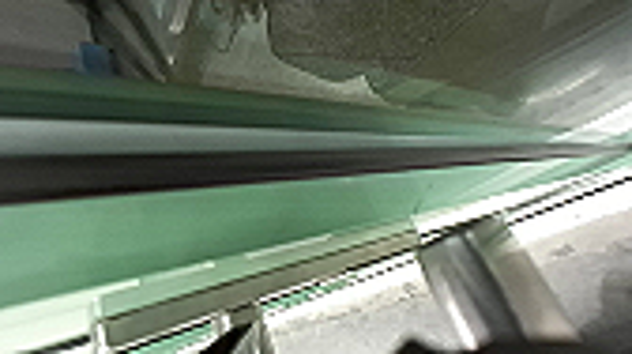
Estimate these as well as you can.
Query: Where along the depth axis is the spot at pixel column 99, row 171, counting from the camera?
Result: Roughly 8.4cm.
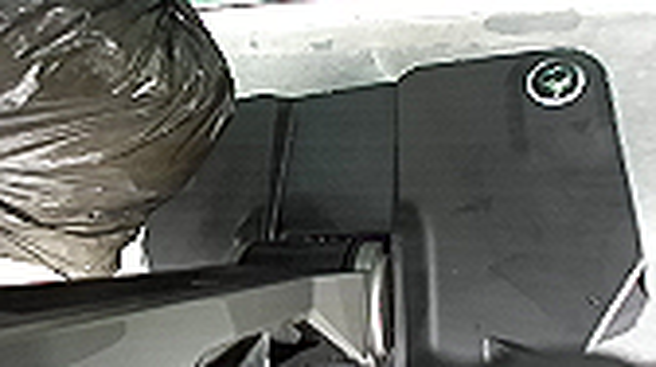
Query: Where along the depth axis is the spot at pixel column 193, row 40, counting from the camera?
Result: Roughly 30.2cm.
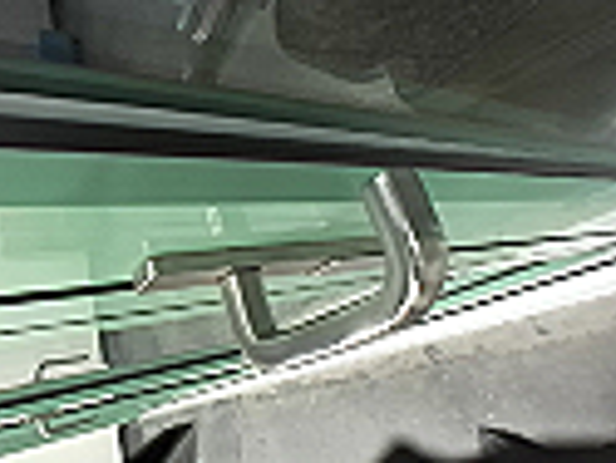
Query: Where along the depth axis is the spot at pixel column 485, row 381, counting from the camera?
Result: Roughly 128.6cm.
